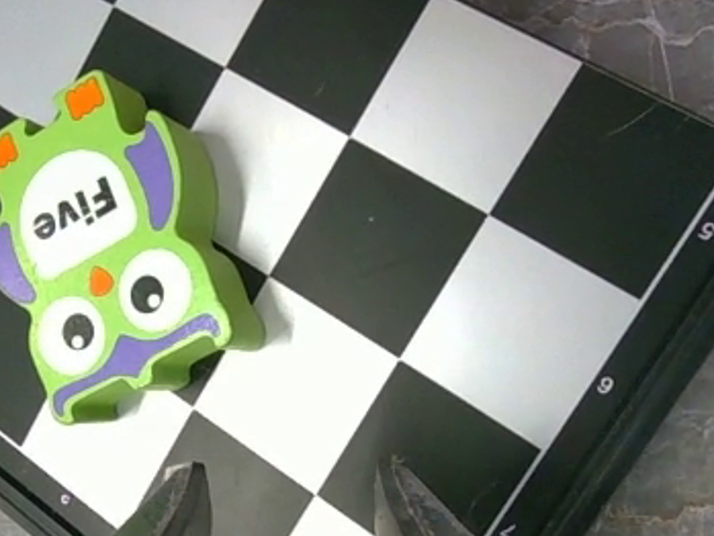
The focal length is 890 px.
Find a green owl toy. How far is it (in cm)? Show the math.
Location: (103, 258)
Endpoints: (55, 120), (177, 388)
Size in the image = √((177 − 55)² + (388 − 120)²) = 294 px
True size ≈ 6.6 cm
Depth = focal length × true size ÷ size in the image = 890 × 6.6 ÷ 294 = 20.0 cm
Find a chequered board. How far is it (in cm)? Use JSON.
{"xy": [487, 209], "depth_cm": 18.4}
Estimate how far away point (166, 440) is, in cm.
20.9
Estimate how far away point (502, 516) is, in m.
0.183
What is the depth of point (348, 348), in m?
0.194
